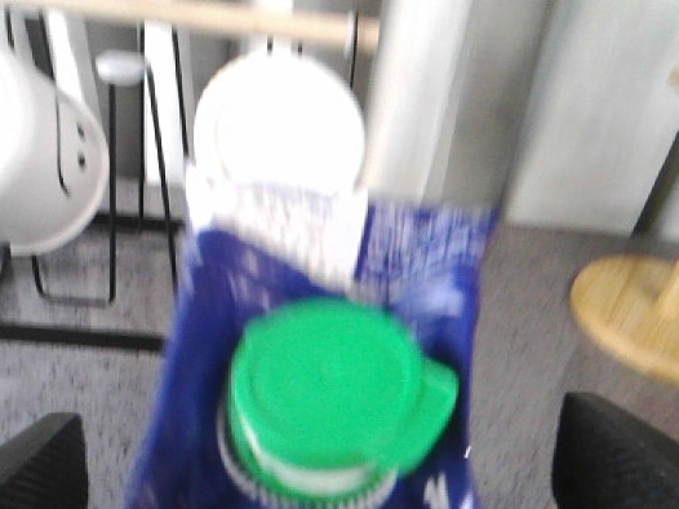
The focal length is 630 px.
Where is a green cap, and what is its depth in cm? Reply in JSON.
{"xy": [333, 401], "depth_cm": 9.8}
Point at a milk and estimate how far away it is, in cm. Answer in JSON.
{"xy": [325, 426], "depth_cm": 9.5}
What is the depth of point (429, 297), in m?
0.116
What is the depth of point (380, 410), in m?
0.096
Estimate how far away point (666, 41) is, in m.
0.455
